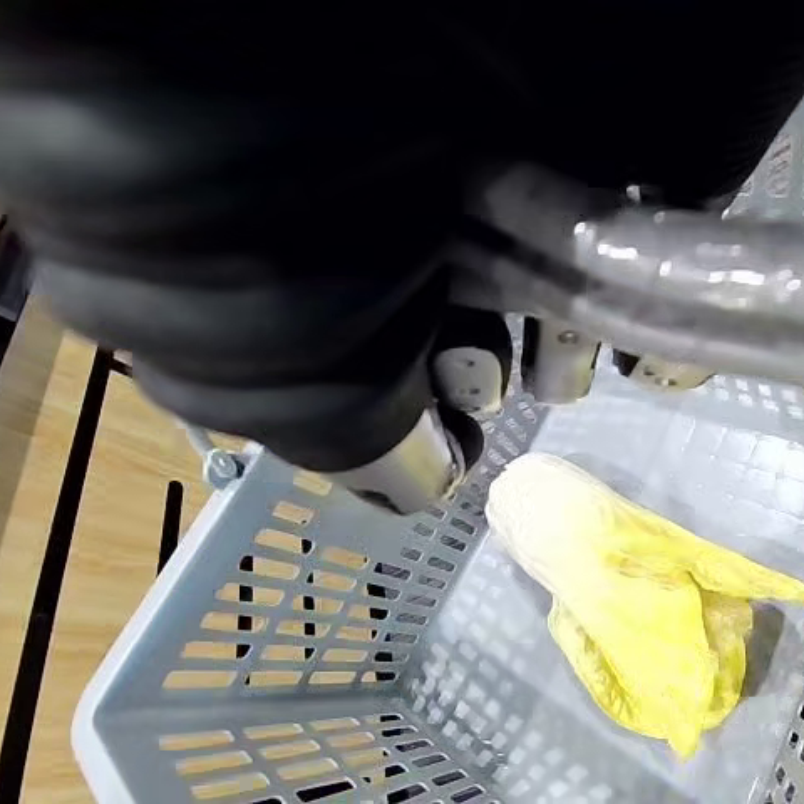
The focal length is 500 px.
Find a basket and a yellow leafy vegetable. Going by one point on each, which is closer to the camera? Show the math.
Basket: pixel (325, 649), depth: about 29.6 cm
Yellow leafy vegetable: pixel (627, 618), depth: about 26.7 cm
Comparison: 26.7 < 29.6
Answer: yellow leafy vegetable
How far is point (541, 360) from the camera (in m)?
0.10
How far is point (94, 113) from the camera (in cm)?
4.0
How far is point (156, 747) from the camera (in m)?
0.21
